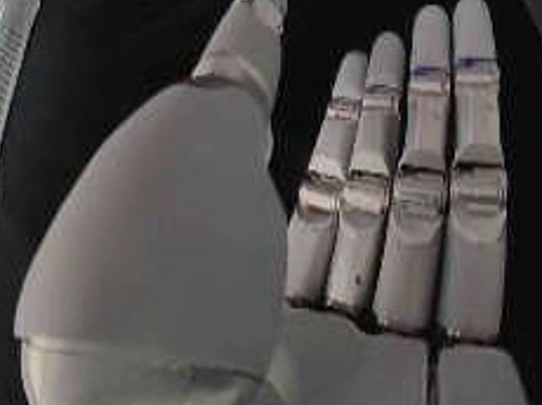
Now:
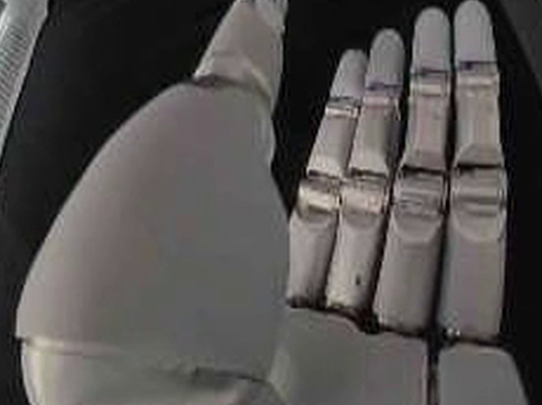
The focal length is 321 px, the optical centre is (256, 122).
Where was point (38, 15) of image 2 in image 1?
[30, 8]
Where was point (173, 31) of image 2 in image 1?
[165, 13]
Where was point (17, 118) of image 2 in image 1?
[14, 115]
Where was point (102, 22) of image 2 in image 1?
[94, 10]
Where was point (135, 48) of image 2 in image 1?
[128, 33]
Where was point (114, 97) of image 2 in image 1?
[109, 85]
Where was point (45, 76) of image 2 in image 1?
[40, 70]
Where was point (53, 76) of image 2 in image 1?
[47, 69]
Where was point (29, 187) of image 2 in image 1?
[28, 182]
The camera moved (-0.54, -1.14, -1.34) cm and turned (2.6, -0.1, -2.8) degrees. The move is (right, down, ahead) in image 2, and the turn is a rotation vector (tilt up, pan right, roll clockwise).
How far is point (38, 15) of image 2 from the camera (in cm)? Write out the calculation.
Same point in image 1: (30, 8)
Lens distortion: too large to triangulate
Depth ≈ 143.2 cm
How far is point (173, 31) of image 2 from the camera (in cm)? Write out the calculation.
Same point in image 1: (165, 13)
Lens distortion: too large to triangulate
Depth ≈ 98.8 cm
